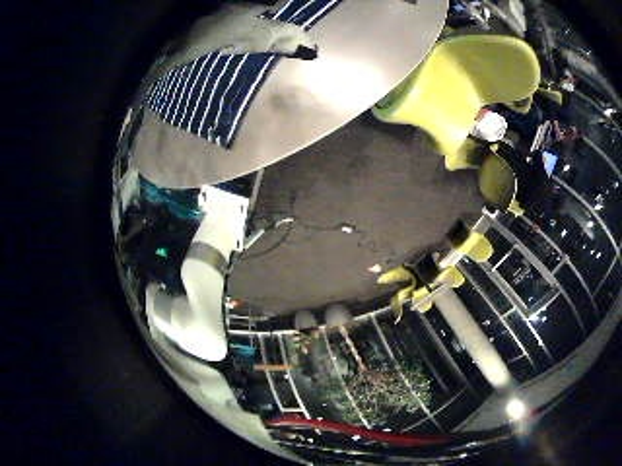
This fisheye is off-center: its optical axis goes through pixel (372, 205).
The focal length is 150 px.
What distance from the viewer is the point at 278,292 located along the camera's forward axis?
1.633m

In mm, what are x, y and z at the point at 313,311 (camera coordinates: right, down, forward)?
(-1151, 2077, 2325)

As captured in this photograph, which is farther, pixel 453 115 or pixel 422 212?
pixel 422 212

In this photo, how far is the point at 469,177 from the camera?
5.878 feet

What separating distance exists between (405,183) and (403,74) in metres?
1.205

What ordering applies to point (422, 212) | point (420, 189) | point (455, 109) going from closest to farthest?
point (455, 109) → point (420, 189) → point (422, 212)

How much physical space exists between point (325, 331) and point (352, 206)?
2841 mm

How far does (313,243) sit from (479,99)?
68.67 inches

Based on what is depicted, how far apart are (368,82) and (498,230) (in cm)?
362.3

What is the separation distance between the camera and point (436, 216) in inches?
77.42

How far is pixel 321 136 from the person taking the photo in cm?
23.1

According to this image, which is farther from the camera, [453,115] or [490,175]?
[490,175]

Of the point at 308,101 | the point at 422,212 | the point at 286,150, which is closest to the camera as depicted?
the point at 308,101

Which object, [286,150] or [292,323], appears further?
[292,323]

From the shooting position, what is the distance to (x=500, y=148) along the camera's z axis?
39.78 inches

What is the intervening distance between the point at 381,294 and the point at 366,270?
1.385 meters

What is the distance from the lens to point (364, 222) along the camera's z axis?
146.9 centimetres

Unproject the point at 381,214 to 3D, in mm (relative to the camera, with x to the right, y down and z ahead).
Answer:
(93, 96, 1507)

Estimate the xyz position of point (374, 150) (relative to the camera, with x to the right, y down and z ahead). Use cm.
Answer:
(0.9, -41.9, 107.3)

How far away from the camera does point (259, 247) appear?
45.41 inches

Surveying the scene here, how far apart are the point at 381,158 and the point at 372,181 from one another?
213 millimetres

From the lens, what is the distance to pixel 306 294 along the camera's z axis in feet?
6.132

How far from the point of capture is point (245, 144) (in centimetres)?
17.8
